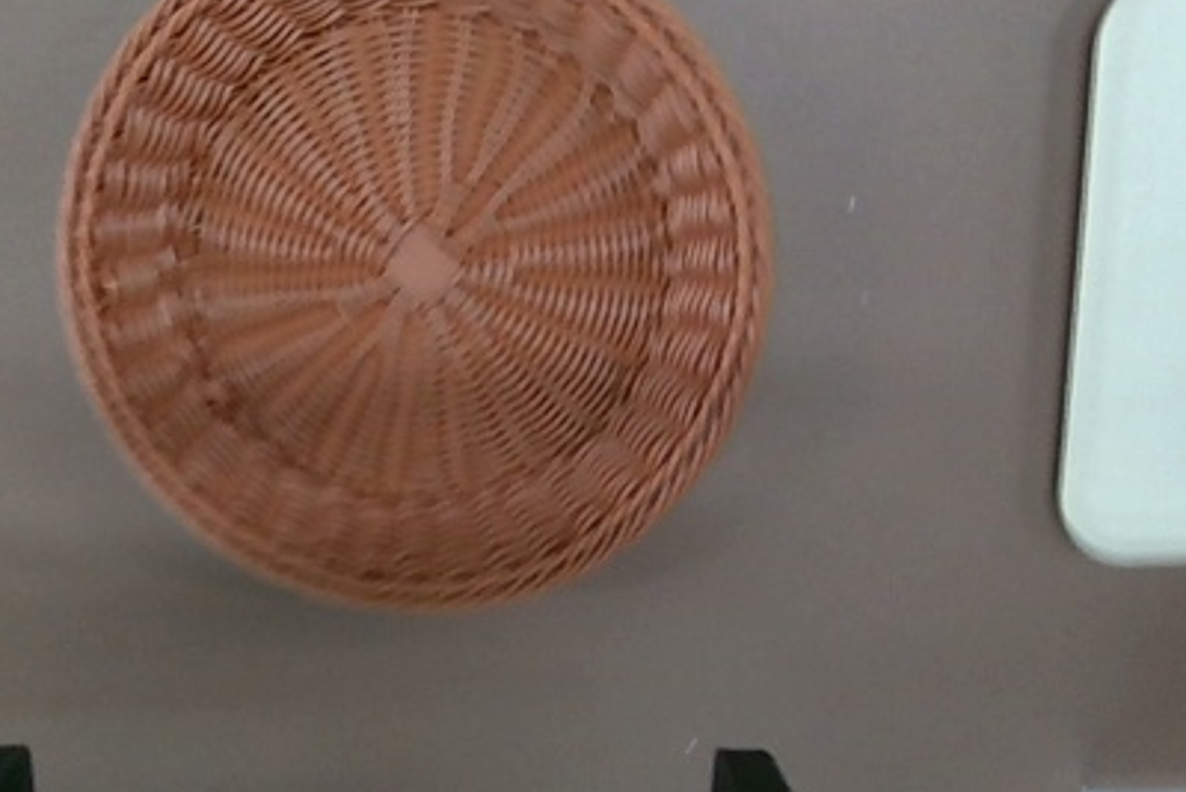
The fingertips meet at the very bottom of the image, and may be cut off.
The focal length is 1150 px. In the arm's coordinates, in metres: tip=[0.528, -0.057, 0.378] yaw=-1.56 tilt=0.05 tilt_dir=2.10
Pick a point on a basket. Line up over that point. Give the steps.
Basket: pixel (416, 212)
Where the gripper would land: (472, 360)
Error right in the image ≈ -0.024 m
Error up in the image ≈ 0.066 m
Image right, in the arm's axes = (cos(yaw), sin(yaw)) = (cos(-1.56), sin(-1.56)) = (0.011, -1.000)
Image up, in the arm's axes = (-sin(yaw), cos(yaw)) = (1.000, 0.011)
Move = error right × image right + error up × image up = -0.024 × (0.011, -1.000) + 0.066 × (1.000, 0.011) = (0.066, 0.025) m
Target = tip + move = (0.528, -0.057) + (0.066, 0.025) = (0.594, -0.032) m
Length of the move = √(0.066² + 0.025²) = 0.071 m
Already lined up (within 0.02 m)? 0.071 ≥ 0.02, so no
